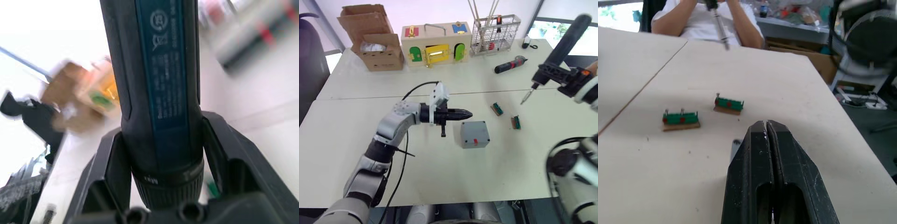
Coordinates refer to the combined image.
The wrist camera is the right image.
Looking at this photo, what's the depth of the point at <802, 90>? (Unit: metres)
0.418
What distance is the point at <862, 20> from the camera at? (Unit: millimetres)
210
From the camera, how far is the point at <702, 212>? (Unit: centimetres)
17.4
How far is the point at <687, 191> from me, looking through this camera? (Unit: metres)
0.188
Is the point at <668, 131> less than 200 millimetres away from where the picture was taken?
No
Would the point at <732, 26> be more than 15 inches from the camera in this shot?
Yes
